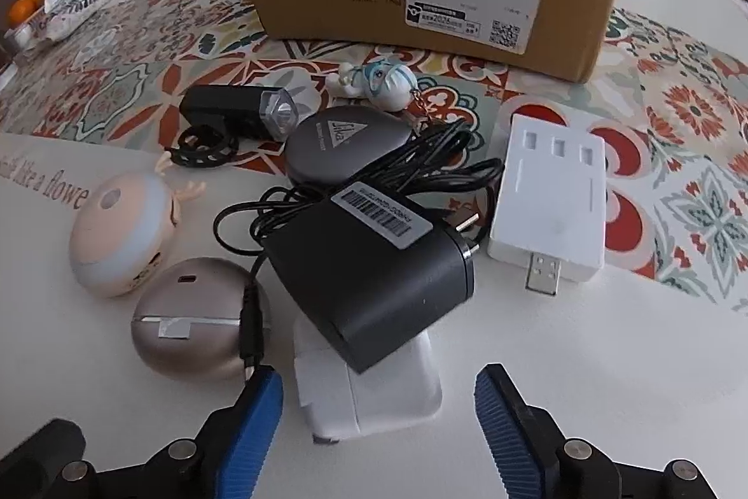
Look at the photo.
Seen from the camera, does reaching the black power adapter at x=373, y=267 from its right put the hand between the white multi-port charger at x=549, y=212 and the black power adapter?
Yes.

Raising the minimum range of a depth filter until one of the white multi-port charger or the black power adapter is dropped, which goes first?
The black power adapter.

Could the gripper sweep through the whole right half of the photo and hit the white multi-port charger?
Yes.

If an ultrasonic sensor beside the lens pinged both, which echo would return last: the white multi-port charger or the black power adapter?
The white multi-port charger.

